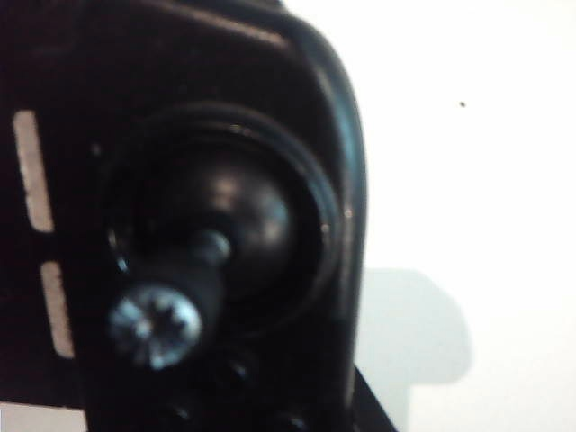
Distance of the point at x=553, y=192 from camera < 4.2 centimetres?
no
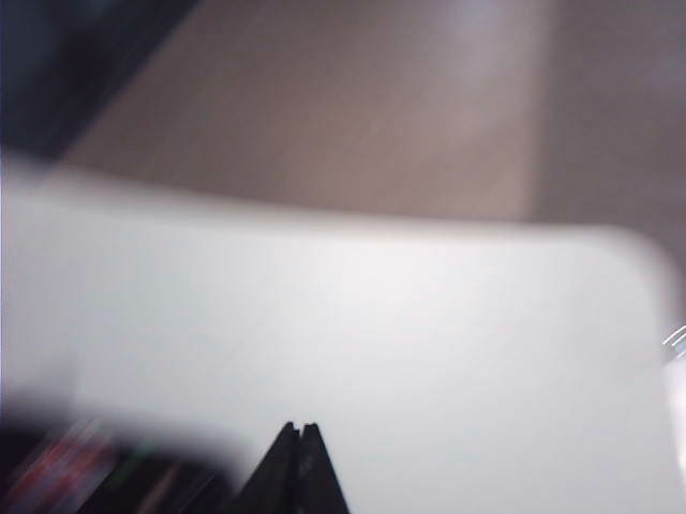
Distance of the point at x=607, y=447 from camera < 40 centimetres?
yes
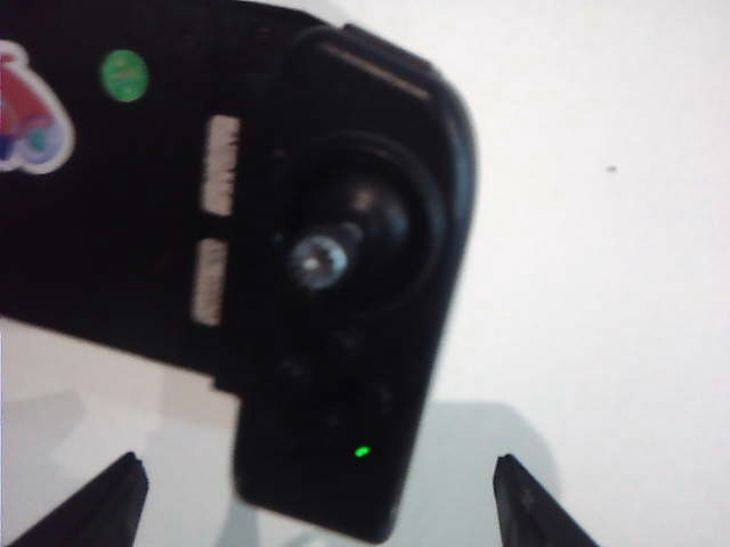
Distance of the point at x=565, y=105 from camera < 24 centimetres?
yes
